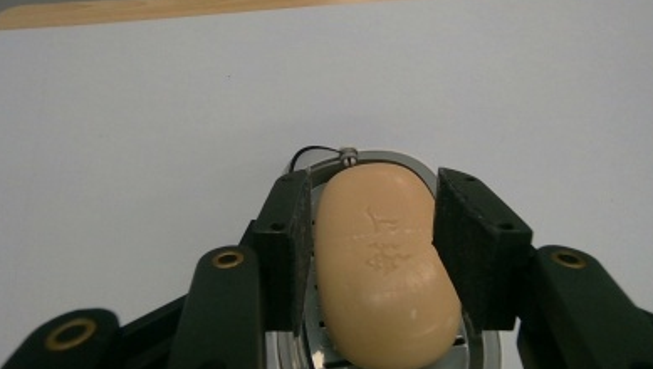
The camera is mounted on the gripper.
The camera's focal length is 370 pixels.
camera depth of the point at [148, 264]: 19.9 cm
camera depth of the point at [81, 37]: 30.6 cm
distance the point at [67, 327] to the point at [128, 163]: 20.0 cm
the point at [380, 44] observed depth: 32.2 cm
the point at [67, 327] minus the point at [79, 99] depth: -20.6 cm
